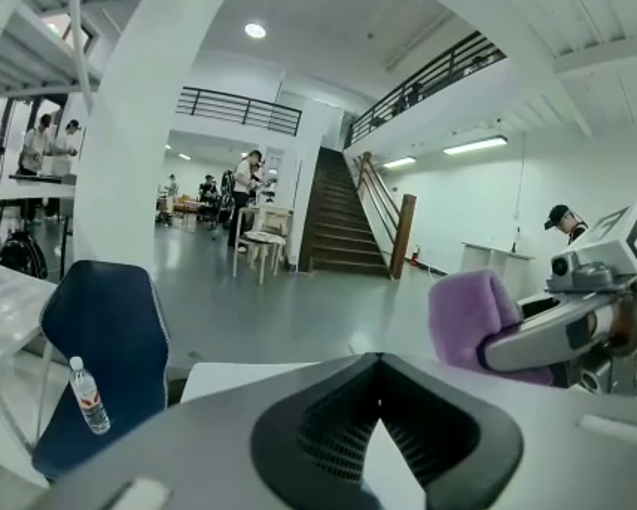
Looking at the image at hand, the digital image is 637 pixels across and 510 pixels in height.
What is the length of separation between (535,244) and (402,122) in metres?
2.91

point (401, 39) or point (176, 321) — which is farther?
point (401, 39)

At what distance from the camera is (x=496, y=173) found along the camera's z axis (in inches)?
100.88

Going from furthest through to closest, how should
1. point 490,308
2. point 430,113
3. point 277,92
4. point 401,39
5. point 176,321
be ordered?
1. point 277,92
2. point 401,39
3. point 430,113
4. point 176,321
5. point 490,308

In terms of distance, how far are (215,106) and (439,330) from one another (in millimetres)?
6756

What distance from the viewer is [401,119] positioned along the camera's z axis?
3.34 m

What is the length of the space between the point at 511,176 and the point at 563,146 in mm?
855

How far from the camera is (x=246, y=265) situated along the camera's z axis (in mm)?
2788

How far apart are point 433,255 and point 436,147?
6.649 ft

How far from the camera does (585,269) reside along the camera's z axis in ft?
0.33

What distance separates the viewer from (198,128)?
16.699ft

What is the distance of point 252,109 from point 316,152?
13.142 feet

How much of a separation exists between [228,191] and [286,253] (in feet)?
4.62

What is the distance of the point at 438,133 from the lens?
312.7cm

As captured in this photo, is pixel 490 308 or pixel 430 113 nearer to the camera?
pixel 490 308

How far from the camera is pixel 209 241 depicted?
3577 mm

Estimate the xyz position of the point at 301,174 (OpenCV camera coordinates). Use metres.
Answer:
(-0.258, -1.083, 3.000)

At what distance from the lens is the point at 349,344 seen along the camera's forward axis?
4.800ft

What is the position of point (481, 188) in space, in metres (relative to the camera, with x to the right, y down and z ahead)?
(2.494, -1.057, 2.803)

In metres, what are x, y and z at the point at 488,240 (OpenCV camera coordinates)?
(2.451, -0.199, 2.656)

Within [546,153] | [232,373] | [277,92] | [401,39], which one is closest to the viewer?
[232,373]

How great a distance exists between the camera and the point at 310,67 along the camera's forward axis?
194.75 inches
